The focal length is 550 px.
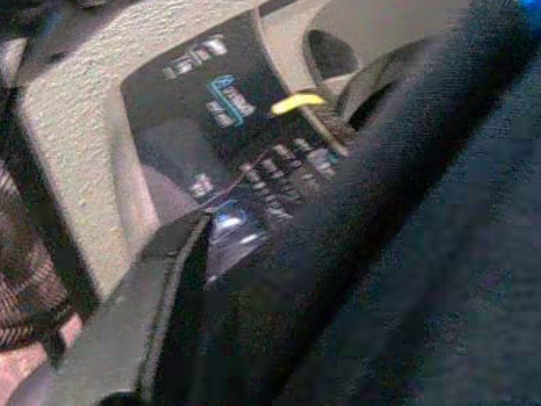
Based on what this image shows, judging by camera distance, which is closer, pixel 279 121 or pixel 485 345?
pixel 485 345

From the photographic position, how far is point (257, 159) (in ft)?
0.831

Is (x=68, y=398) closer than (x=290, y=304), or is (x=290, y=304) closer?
(x=68, y=398)

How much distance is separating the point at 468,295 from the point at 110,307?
5.1 cm

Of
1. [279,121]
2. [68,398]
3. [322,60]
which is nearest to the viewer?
[68,398]

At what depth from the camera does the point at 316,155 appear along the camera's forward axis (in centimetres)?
25.0

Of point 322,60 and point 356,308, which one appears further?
point 322,60

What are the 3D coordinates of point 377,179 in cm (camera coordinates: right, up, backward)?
(1.6, 0.4, -8.1)

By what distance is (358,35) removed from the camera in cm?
39.3

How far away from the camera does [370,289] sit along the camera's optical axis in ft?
0.269

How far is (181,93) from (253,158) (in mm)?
74

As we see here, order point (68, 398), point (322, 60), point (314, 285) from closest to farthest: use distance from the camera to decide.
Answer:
point (68, 398), point (314, 285), point (322, 60)

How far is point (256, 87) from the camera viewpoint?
29.5cm

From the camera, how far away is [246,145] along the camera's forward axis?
0.261m

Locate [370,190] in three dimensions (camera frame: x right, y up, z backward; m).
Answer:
(0.015, 0.002, -0.081)

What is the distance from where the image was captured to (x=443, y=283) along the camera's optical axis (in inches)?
3.06

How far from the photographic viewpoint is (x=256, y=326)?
0.307 ft

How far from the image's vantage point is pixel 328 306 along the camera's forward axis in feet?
0.285

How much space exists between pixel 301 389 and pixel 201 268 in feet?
0.084

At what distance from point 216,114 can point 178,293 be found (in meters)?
0.204

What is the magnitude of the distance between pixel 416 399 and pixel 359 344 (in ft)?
0.040

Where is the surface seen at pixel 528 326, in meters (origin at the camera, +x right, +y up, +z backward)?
(0.034, -0.016, -0.072)

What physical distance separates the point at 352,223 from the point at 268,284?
0.020 m
